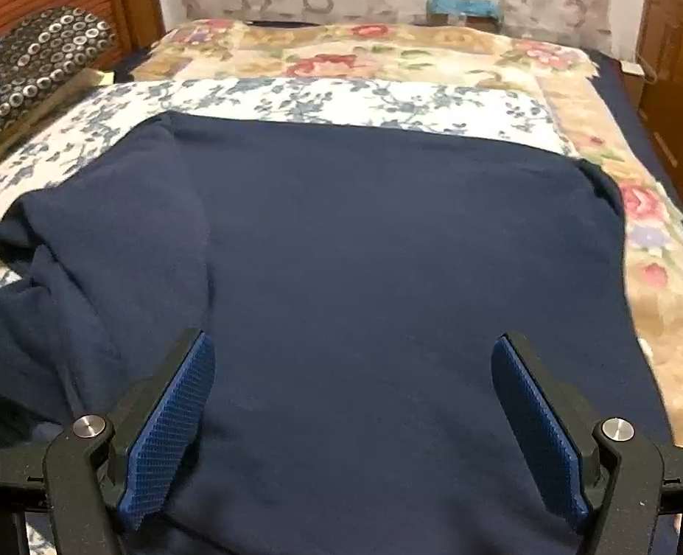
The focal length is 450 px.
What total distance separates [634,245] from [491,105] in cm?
39.8

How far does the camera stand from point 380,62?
3.694ft

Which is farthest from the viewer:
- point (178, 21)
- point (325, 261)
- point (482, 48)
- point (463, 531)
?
point (178, 21)

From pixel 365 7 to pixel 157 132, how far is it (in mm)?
1865

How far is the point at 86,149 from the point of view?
13.98 inches

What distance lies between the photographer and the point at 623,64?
158.8 centimetres

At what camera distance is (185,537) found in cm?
13.4

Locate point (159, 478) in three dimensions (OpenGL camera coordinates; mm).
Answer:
(-36, -41, -79)

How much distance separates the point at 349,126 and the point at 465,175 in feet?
0.328

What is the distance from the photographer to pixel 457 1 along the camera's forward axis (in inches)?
63.90

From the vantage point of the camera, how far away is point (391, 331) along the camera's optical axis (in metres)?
0.198

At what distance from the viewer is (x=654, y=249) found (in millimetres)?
573

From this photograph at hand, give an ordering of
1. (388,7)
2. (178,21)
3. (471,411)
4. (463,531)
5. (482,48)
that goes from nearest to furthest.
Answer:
(463,531) < (471,411) < (482,48) < (388,7) < (178,21)

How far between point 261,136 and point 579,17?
1.916m

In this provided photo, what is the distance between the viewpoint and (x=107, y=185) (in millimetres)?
246

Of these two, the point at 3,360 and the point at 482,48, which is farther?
the point at 482,48

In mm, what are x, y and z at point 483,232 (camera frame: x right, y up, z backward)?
(76, 23, -234)

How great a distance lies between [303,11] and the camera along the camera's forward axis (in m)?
1.881

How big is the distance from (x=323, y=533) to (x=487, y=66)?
1216 millimetres

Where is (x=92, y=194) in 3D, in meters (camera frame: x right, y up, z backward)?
(-0.148, 0.045, -0.238)

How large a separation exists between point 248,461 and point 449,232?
0.497 feet

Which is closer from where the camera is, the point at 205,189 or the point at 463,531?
the point at 463,531

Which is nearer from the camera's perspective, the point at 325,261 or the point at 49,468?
the point at 49,468
